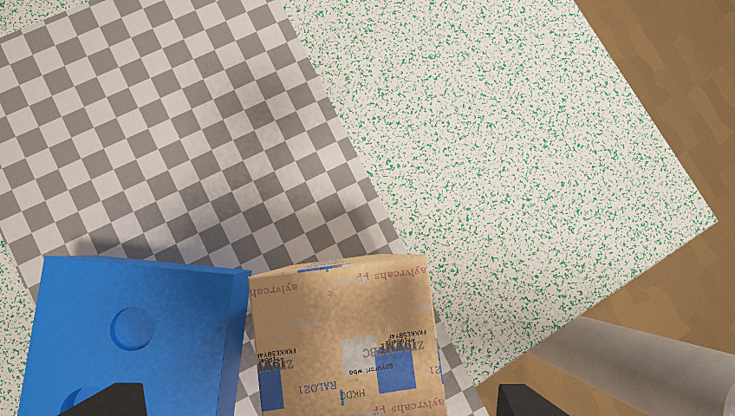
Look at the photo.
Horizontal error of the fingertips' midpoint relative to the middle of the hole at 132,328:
13.5 centimeters
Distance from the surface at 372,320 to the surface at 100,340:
22.2 centimeters
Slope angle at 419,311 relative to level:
0°
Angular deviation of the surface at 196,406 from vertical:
90°
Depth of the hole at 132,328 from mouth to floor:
0.7 centimeters
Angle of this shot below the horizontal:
83°
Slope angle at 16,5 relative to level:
0°
